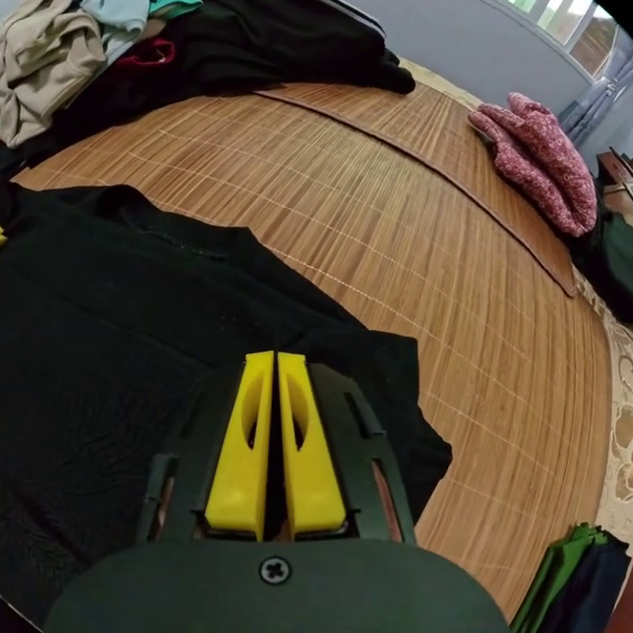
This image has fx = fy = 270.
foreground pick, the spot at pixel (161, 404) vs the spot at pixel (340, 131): spot at pixel (161, 404)
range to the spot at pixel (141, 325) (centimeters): 16.9
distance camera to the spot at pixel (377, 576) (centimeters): 3.6
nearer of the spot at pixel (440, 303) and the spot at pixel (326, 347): spot at pixel (326, 347)
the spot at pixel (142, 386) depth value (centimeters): 15.0
